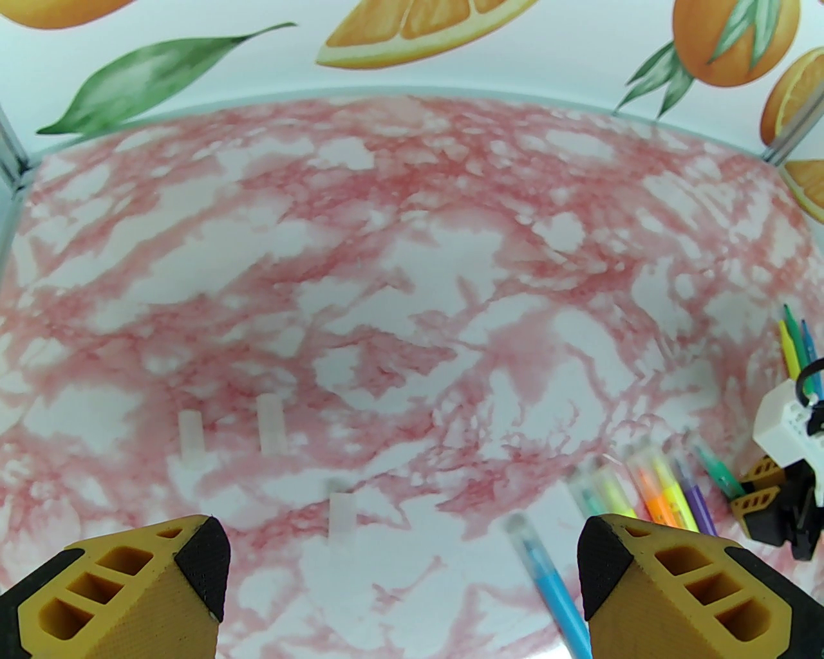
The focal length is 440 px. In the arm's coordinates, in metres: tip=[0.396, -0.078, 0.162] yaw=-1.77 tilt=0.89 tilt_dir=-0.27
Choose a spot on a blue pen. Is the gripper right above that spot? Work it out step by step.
Blue pen: at (550, 591)
Where the gripper would land: (355, 521)
Gap right in the image: about 0.118 m
Gap up in the image: about -0.054 m
Image right, in the arm's axes = (cos(yaw), sin(yaw)) = (cos(-1.77), sin(-1.77)) = (-0.198, -0.980)
Image up, in the arm's axes = (-sin(yaw), cos(yaw)) = (0.980, -0.198)
Move = gap right * image right + gap up * image up = 0.118 * (-0.198, -0.980) + (-0.054) * (0.980, -0.198) = (-0.076, -0.105) m
New position = tip + move = (0.396, -0.078) + (-0.076, -0.105) = (0.320, -0.183) m
Distance to move = sqrt((-0.076)^2 + (-0.105)^2) = 0.130 m
Lined up (within 0.02 m)? 0.130 >= 0.02, so no
